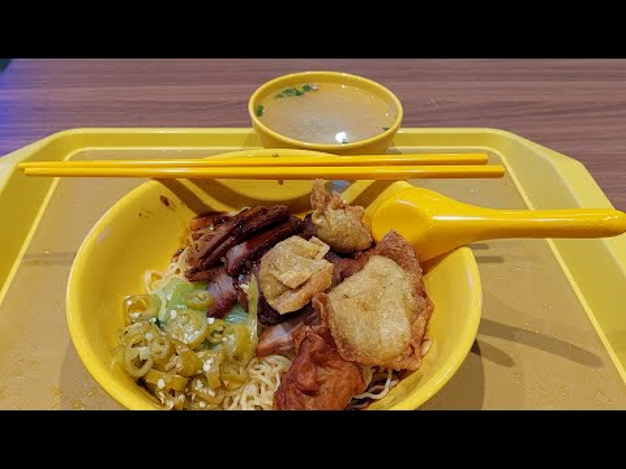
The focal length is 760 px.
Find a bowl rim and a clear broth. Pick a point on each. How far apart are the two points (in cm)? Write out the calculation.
Bowl rim: at (132, 403), depth ≈ 31.3 cm
Clear broth: at (326, 113), depth ≈ 48.0 cm
Offset in the image plane ≈ 16.7 cm
Depth offset = 48.0 − 31.3 = 16.7 cm
Straight-line distance = √(offset in the image plane² + depth offset²) = √(16.7² + 16.7²) = 23.6 cm
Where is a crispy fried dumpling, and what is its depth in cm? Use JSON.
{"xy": [380, 308], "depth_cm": 35.7}
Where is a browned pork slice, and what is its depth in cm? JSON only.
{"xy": [234, 233], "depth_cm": 39.3}
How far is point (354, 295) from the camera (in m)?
0.357
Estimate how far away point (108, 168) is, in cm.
39.7
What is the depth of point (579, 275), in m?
0.419
